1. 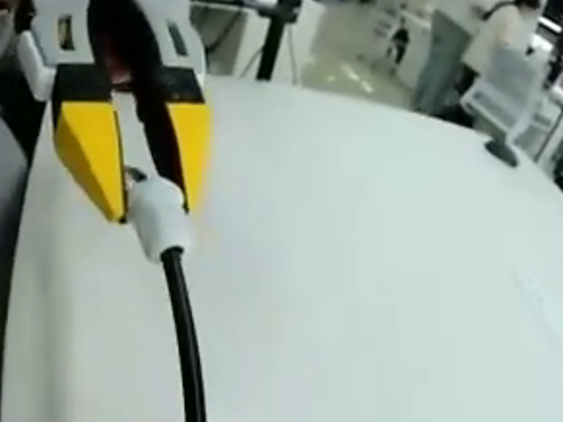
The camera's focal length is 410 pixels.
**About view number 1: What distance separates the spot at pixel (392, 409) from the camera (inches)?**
11

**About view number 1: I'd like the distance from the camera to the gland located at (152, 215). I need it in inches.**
5

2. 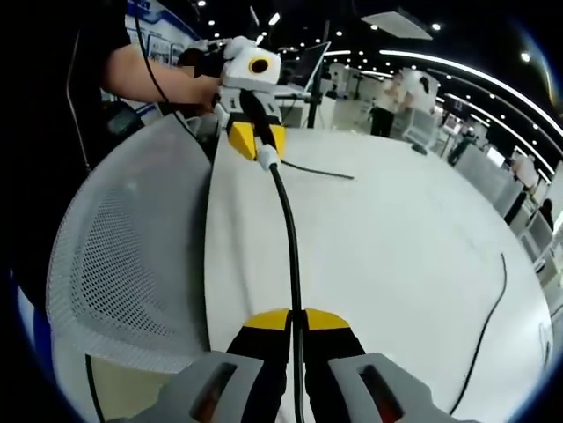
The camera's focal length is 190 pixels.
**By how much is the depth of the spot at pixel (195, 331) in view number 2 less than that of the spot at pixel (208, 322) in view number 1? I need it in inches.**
5

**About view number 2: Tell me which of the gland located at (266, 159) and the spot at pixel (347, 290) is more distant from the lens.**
spot at pixel (347, 290)

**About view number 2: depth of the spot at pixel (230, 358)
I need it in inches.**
2

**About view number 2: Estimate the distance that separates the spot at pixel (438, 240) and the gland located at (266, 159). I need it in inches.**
15

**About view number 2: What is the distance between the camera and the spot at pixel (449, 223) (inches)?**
14

